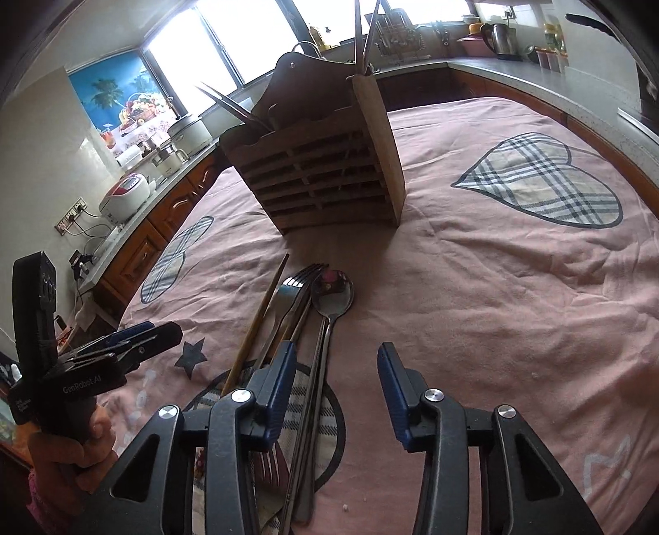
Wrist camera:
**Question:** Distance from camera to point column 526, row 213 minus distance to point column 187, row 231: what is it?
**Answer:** -28.1 centimeters

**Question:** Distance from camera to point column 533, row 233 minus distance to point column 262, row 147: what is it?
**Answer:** -4.5 centimeters

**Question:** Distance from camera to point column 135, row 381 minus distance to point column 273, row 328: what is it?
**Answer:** 3.3 centimeters

